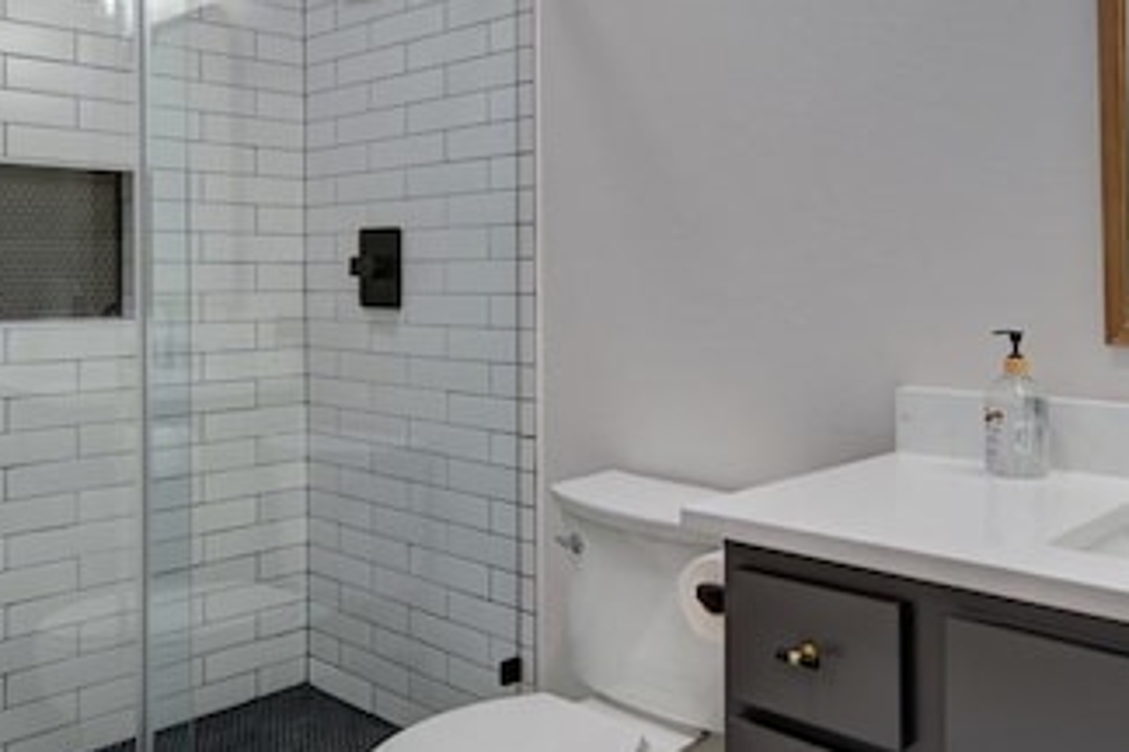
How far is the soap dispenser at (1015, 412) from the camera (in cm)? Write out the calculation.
Opposite edges: (1015, 328), (1015, 477)
True size ≈ 21.4 cm
Size in pixels = 477 − 328 = 149 px
Focal length ≈ 1070 px
Depth = focal length × true size / size in pixels = 1070 × 21.4 / 149 = 153.7 cm
